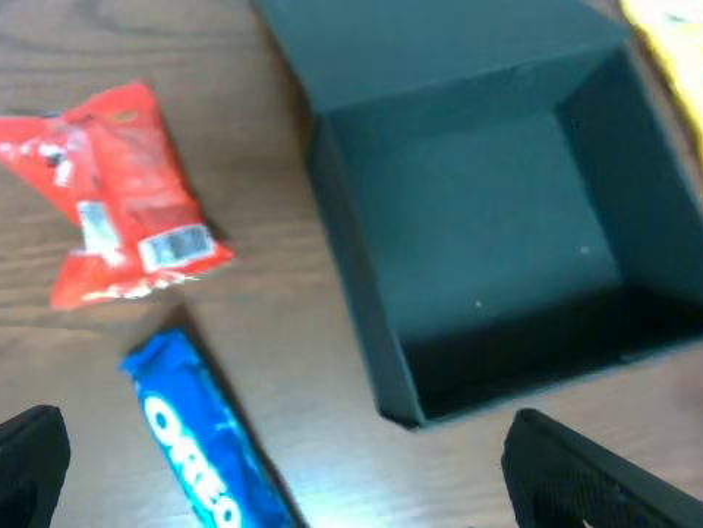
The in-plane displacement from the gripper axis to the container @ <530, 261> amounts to 17.6 cm right and 7.4 cm down.
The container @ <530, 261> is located 30.1 cm from the end effector's fingertips.
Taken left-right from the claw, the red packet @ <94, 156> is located 11.8 cm left.
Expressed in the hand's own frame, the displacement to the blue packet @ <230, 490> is 2.9 cm left, 15.8 cm down and 11.2 cm forward.
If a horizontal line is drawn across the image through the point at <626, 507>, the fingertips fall above it.
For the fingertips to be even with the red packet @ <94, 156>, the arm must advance 22.5 cm.
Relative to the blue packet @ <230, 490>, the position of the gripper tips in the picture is higher.
